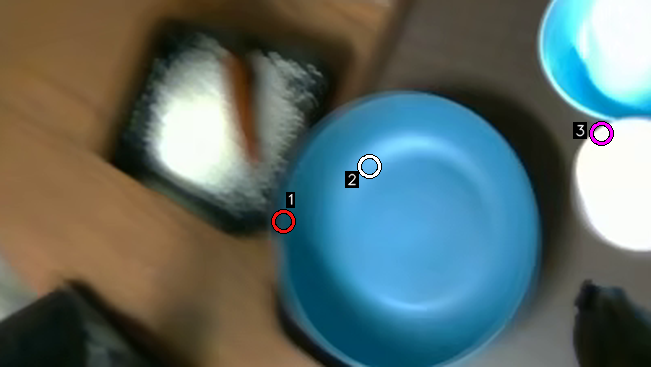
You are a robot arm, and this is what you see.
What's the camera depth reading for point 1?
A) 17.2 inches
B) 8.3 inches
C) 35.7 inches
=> A
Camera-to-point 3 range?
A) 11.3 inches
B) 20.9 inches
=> A
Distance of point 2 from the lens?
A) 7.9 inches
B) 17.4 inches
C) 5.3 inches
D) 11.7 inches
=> B
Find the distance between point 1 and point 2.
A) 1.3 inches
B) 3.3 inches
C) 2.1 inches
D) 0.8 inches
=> B
